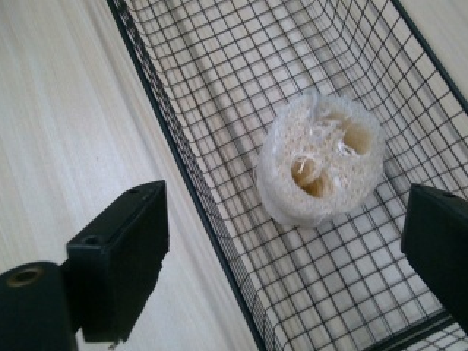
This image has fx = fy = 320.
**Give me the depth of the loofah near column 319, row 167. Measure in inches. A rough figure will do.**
Its depth is about 6 inches.

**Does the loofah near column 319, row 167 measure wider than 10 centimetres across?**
no

